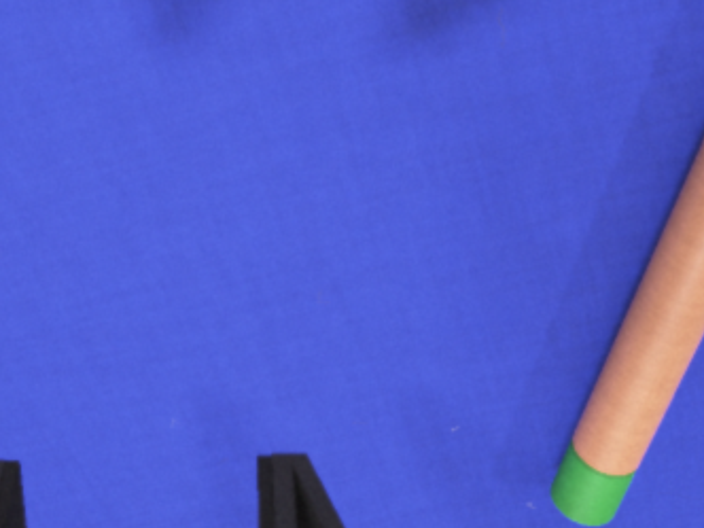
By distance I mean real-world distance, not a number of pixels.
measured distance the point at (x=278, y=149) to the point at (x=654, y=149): 50 mm.
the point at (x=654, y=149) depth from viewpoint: 181 mm.
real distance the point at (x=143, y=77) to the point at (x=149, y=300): 38 mm.
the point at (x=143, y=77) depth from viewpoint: 169 mm.
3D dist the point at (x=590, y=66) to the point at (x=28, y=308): 86 mm.
